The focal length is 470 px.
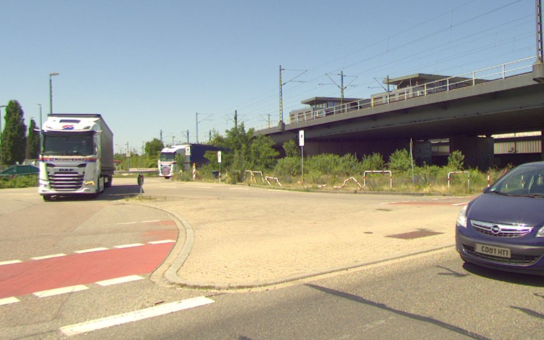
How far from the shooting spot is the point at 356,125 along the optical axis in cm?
5284

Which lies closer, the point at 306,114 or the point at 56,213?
the point at 56,213

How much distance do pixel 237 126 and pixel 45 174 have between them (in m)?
30.5

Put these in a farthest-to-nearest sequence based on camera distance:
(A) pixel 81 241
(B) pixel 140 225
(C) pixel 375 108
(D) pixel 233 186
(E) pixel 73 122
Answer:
(C) pixel 375 108
(D) pixel 233 186
(E) pixel 73 122
(B) pixel 140 225
(A) pixel 81 241

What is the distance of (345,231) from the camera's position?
1008 cm

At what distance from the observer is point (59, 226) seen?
1178 centimetres

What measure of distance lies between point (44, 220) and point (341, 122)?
4557 cm

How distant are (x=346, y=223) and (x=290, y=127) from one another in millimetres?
53860

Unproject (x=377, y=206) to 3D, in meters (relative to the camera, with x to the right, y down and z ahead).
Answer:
(3.82, 1.28, 17.14)

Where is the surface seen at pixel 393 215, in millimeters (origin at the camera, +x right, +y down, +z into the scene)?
(3551, 1274, 13841)

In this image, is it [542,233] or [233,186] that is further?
[233,186]

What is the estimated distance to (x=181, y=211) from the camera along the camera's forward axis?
609 inches

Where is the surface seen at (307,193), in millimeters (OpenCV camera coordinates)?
(1906, 1177, 25146)

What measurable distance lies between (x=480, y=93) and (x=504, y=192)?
29411 mm

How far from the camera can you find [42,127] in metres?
21.8

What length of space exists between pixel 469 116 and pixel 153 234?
1325 inches

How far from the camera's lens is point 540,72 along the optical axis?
27.2 meters

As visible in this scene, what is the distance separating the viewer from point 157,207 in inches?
682

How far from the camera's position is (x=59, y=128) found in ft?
72.3

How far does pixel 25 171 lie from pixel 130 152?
18.3 metres

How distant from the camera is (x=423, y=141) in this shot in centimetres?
7954

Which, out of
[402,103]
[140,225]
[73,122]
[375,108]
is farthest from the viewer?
[375,108]

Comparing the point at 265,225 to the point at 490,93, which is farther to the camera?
the point at 490,93
